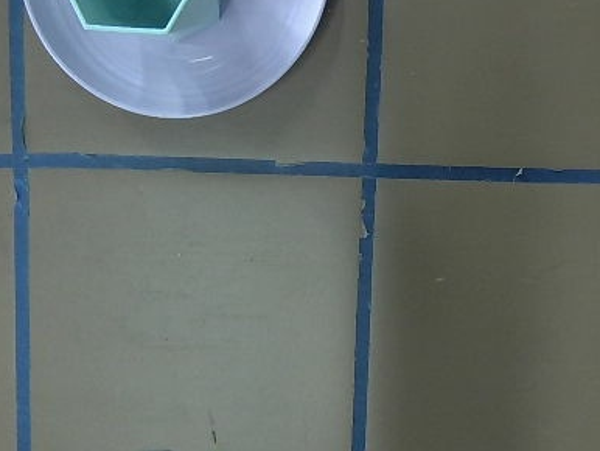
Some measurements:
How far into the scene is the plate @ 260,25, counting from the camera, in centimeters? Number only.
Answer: 48
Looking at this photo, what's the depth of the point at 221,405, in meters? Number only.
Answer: 0.52
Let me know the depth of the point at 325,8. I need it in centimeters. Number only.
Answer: 48
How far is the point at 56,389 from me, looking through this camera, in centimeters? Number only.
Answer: 53
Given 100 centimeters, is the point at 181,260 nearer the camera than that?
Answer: Yes
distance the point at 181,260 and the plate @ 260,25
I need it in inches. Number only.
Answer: 7
